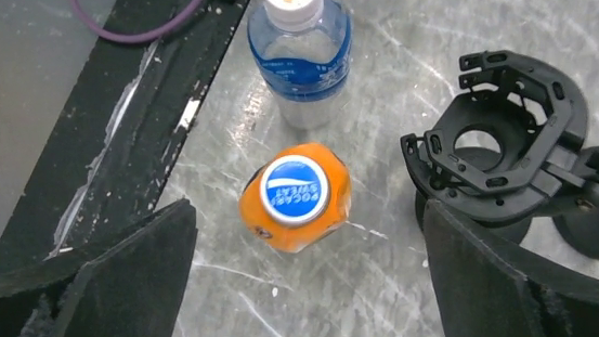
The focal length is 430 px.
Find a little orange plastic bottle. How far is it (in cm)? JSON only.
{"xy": [297, 199], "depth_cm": 18.3}
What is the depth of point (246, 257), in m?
0.394
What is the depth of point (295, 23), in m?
0.216
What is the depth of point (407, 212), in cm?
40.4
